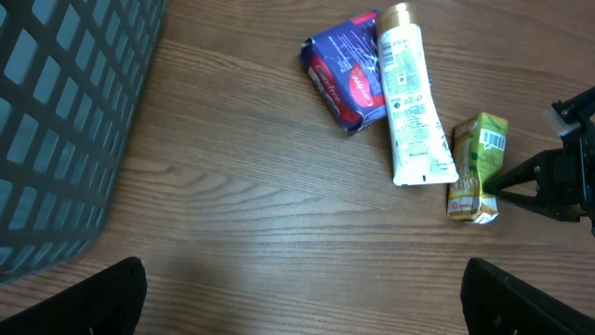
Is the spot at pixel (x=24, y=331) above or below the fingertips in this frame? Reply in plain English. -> The spot at pixel (x=24, y=331) appears below the fingertips in the frame.
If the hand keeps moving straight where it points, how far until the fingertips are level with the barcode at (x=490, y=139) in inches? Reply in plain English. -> 11.1 inches.
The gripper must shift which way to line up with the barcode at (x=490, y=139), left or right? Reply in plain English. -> Confirmed: right.
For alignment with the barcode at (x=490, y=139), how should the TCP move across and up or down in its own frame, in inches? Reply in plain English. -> Go 9.4 inches right and 2.4 inches down.
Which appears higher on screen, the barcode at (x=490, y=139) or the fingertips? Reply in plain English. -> The barcode at (x=490, y=139) is higher in the photo.
